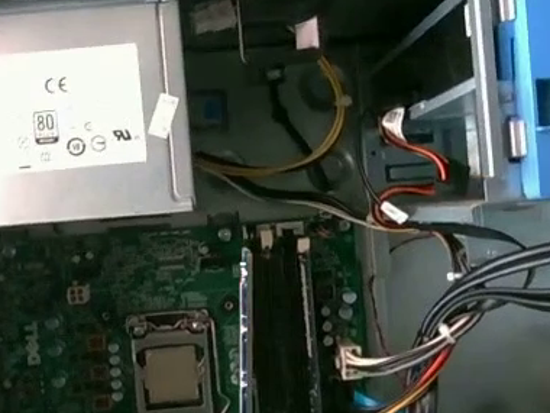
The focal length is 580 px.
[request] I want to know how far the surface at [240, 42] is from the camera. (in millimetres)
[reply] 210 millimetres
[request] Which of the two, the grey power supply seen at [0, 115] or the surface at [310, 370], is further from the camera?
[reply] The surface at [310, 370]
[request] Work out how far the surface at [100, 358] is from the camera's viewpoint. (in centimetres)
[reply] 33.6 centimetres
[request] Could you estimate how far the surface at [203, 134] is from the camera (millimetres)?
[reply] 356 millimetres
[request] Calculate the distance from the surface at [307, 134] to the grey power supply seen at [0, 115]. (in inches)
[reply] 8.0 inches
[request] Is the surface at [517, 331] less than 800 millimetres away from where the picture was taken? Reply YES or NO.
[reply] YES
